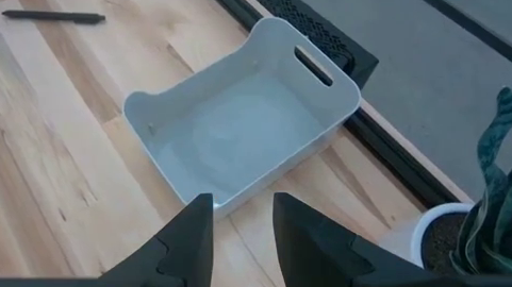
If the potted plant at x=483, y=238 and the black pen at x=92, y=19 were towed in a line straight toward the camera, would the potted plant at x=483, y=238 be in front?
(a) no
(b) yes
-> (b)
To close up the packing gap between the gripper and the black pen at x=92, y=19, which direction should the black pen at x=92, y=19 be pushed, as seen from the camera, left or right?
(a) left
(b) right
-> (b)
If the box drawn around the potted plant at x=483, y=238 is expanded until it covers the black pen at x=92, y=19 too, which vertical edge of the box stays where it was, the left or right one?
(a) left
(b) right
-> (b)
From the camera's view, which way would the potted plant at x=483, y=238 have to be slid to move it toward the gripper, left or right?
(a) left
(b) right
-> (a)
